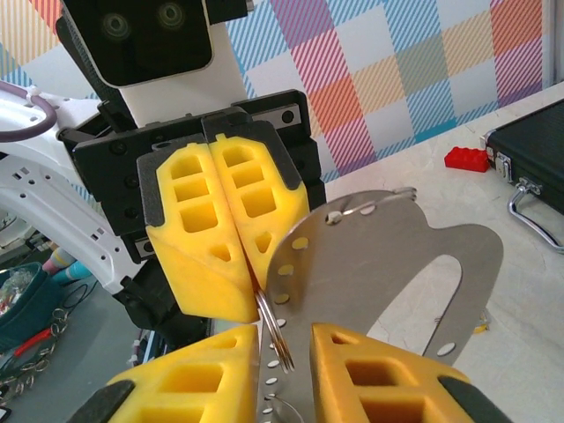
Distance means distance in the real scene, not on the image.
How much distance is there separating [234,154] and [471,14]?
2.258 ft

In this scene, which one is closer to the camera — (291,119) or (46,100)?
(291,119)

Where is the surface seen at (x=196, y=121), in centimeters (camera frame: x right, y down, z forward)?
(-3.3, -3.7, 14.2)

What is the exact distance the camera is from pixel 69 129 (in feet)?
0.87

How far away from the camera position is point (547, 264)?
0.38 m

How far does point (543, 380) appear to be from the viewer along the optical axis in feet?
0.99

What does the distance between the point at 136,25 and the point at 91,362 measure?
2.049 feet

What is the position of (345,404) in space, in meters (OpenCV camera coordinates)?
(0.011, 0.031, 0.056)

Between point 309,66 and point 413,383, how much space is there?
64.5cm

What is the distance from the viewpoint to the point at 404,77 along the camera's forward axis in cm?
65.8

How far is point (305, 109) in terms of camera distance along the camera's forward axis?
6.40 inches

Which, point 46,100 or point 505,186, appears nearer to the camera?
point 46,100

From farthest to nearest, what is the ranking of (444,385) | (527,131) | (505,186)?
(505,186) > (527,131) > (444,385)

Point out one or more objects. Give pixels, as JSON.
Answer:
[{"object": "perforated metal plate", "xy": [388, 256]}, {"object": "keyring", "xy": [275, 333]}]

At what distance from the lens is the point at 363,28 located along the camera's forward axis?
0.61 meters

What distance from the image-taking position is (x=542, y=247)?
39.7 cm

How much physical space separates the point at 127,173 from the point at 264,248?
0.250 ft

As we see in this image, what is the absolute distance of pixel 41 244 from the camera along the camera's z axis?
1143mm
